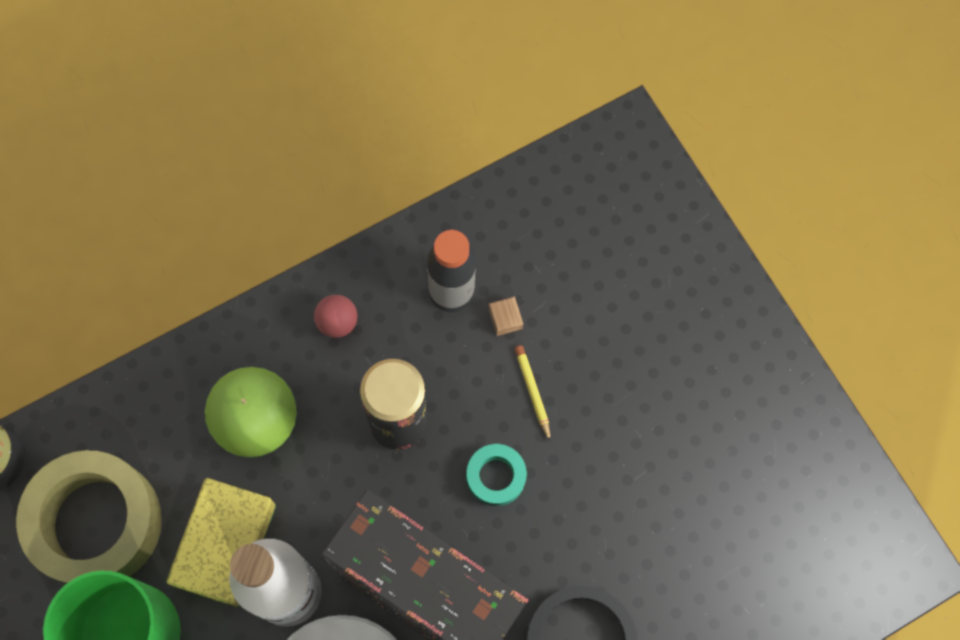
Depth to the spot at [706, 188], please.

about 1.30 metres

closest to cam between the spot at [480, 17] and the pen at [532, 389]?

the pen at [532, 389]

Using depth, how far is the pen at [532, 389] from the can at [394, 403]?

about 0.18 metres

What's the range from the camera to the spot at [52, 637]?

about 1.07 metres

